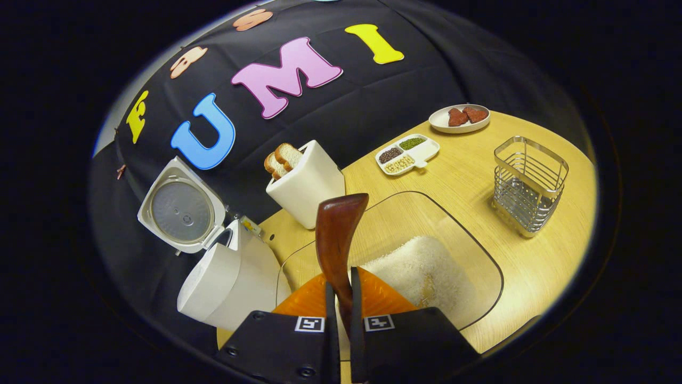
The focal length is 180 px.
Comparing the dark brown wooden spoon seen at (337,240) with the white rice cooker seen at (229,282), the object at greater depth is the white rice cooker.
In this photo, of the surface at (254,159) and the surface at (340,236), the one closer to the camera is the surface at (340,236).
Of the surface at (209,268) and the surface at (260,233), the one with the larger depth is the surface at (260,233).
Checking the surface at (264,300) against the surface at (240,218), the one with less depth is the surface at (264,300).
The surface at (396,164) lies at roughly 0.412 meters from the camera.
